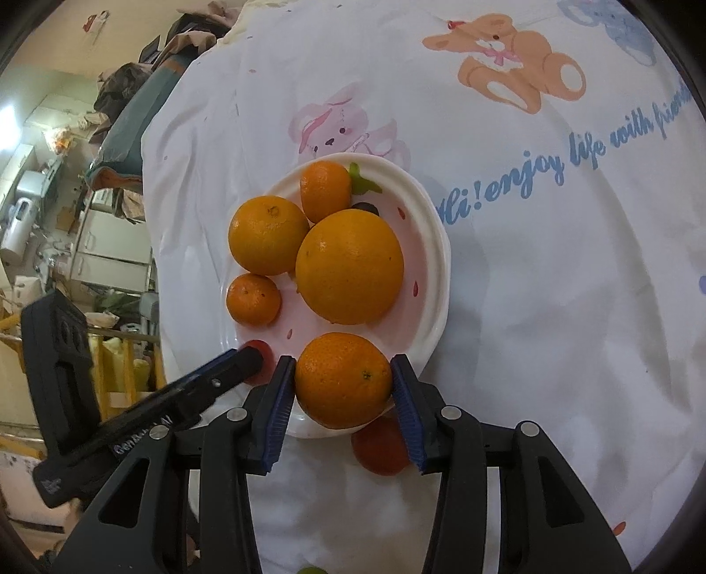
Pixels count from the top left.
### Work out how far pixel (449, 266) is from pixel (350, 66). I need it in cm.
23.3 centimeters

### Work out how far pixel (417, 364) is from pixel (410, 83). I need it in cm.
19.8 centimeters

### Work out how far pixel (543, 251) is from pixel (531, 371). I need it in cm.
5.7 centimeters

